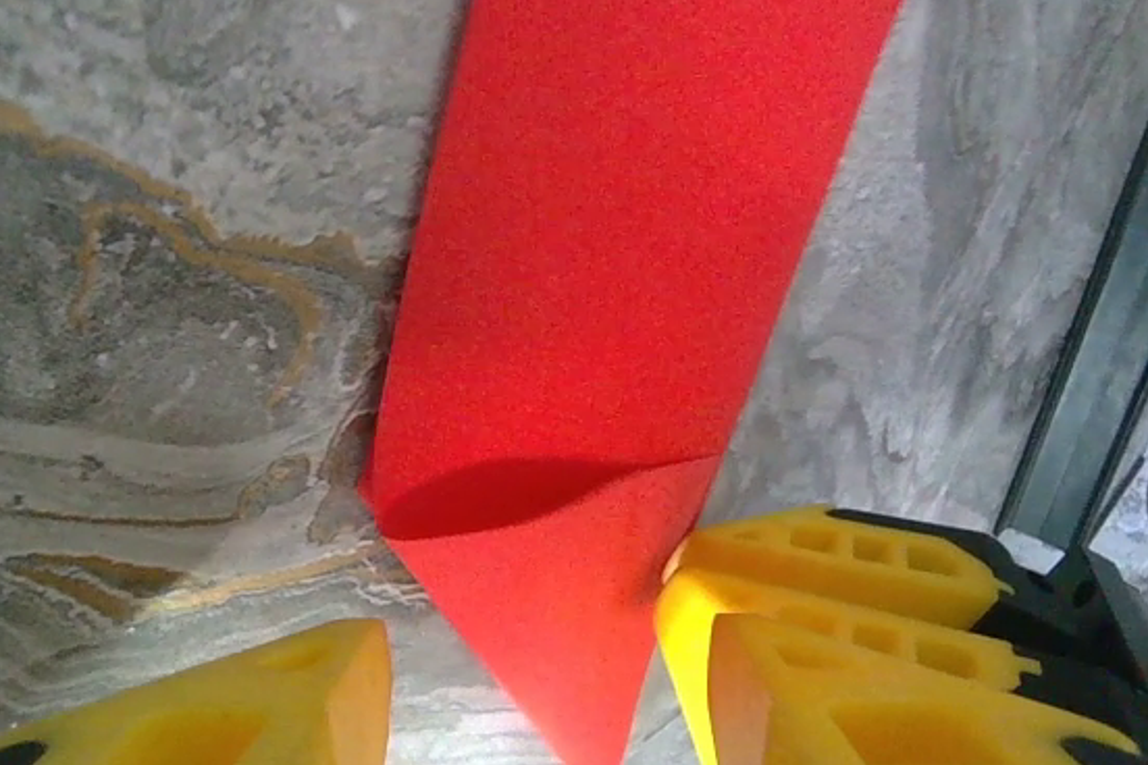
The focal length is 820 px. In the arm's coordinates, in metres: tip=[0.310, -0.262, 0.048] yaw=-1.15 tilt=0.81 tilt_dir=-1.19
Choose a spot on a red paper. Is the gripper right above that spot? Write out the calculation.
Red paper: at (683, 15)
Where the gripper would land: (379, 535)
Offset right in the picture ≈ 0.056 m
Offset up in the picture ≈ 0.064 m
Picture right, in the arm's axes = (cos(yaw), sin(yaw)) = (cos(-1.15), sin(-1.15)) = (0.408, -0.913)
Picture up, in the arm's axes = (-sin(yaw), cos(yaw)) = (0.913, 0.408)
Move = offset right × picture right + offset up × picture up = 0.056 × (0.408, -0.913) + 0.064 × (0.913, 0.408) = (0.081, -0.025) m
Target = tip + move = (0.310, -0.262) + (0.081, -0.025) = (0.391, -0.287) m
Distance to move = √(0.081² + (-0.025)²) = 0.085 m
Lined up (within 0.02 m)? 0.085 ≥ 0.02, so no
